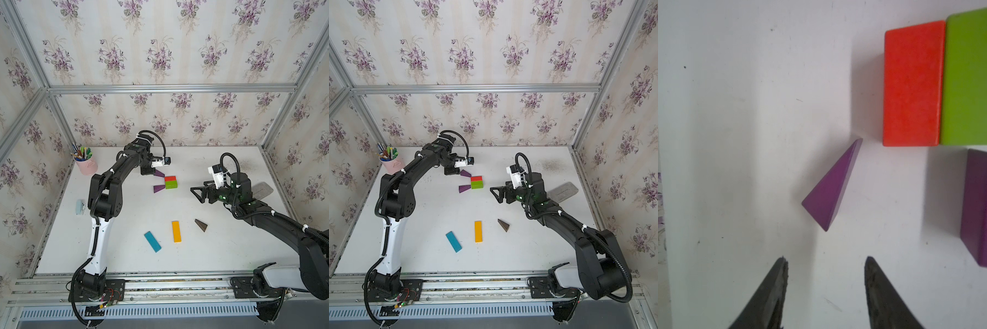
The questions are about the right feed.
<question>In the tool frame, what's the up/down move from the current aim to the mid-frame tilted purple wedge located at 829,190? Answer in a sentence.</question>
<answer>In the tool frame, the up-or-down offset from the tool line to the mid-frame tilted purple wedge located at 829,190 is 17 millimeters up.</answer>
<question>If I'm looking through this camera, how far away is the red block located at 912,82? Answer in a sentence.</question>
<answer>The red block located at 912,82 sits 99 millimeters from the camera.</answer>
<question>please estimate depth for the mid-frame tilted purple wedge located at 829,190
Answer in a sentence.</question>
<answer>The camera is separated from the mid-frame tilted purple wedge located at 829,190 by 122 millimeters.</answer>
